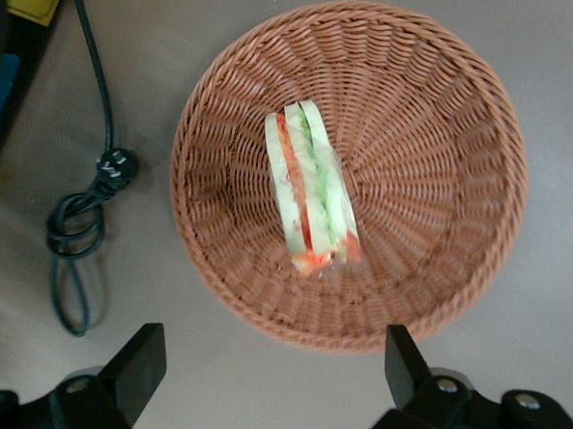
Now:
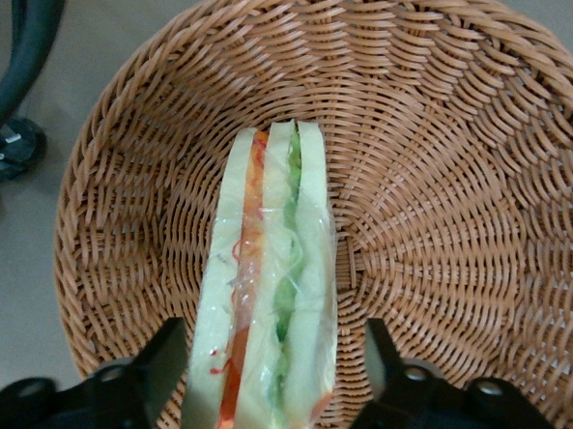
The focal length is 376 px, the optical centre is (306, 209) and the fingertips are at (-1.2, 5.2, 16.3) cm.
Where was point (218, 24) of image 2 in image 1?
[241, 57]
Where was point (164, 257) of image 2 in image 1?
[236, 210]
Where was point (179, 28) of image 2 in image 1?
[219, 65]
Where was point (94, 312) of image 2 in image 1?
[207, 249]
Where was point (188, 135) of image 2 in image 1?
[233, 128]
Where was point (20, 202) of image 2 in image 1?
[130, 203]
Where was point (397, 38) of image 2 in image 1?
[345, 37]
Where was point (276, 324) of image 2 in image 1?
[319, 202]
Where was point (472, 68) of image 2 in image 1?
[392, 44]
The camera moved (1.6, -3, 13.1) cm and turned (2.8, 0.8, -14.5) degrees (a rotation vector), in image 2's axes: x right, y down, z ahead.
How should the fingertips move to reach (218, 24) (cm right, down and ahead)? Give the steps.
Match in image 1: (241, 57)
Lens distortion: small
With the camera's turn undone = (241, 57) rotated by (-2.8, -0.8, 14.5) degrees = (274, 66)
Parallax in x = 274 - 218 = 56 px
Pixels from centre = 274 - 306 = -32 px
Depth = (focal length · move right - pixels from centre · move ahead) / parallax = (376 · 1.6 - (-32) · 13.1) / 56 = (601.6 - (-419.2)) / 56 = 1020.8 / 56 = 18.2 cm
Right of the camera = (x - centre x) · depth / focal length = (218 - 306) · 18.2 / 376 = -4.3 cm
Down from the camera = (y - centre y) · depth / focal length = (24 - 209) · 18.2 / 376 = -9.0 cm
Offset = (right, down, depth) - fingertips = (-4.3, -9.0, 18.2) - (-1.2, 5.2, 16.3) = (-3.1, -14.2, 1.9) cm
Between the fingers? no
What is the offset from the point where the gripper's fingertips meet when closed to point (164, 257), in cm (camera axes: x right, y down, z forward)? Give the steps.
Match in image 1: (236, 210)
Lens distortion: small
With the camera's turn undone = (236, 210) rotated by (-2.8, -0.8, 14.5) degrees = (230, 210)
Parallax in x = 230 - 164 = 66 px
Pixels from centre = 230 - 306 = -76 px
Depth = (focal length · move right - pixels from centre · move ahead) / parallax = (376 · 1.6 - (-76) · 13.1) / 66 = (601.6 - (-995.6)) / 66 = 1597.2 / 66 = 24.2 cm
Right of the camera = (x - centre x) · depth / focal length = (164 - 306) · 24.2 / 376 = -9.1 cm
Down from the camera = (y - centre y) · depth / focal length = (257 - 209) · 24.2 / 376 = 3.1 cm
Offset = (right, down, depth) - fingertips = (-9.1, 3.1, 24.2) - (-1.2, 5.2, 16.3) = (-7.9, -2.1, 7.9) cm
Between the fingers? no
